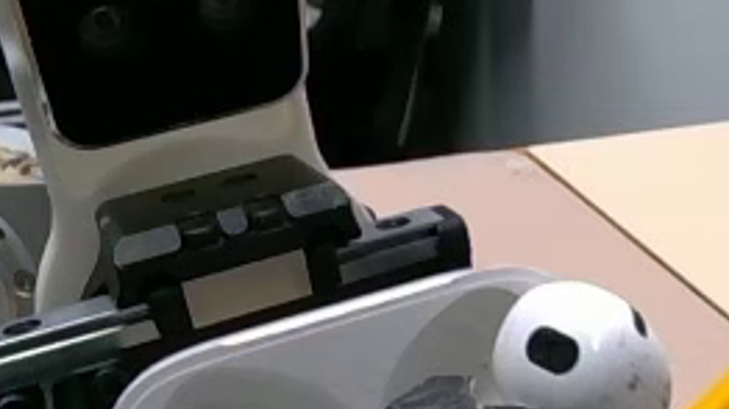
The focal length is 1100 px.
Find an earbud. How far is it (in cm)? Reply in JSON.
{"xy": [574, 354], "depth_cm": 11.1}
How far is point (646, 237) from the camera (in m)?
0.62
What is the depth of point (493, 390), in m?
0.12
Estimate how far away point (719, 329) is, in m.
0.54
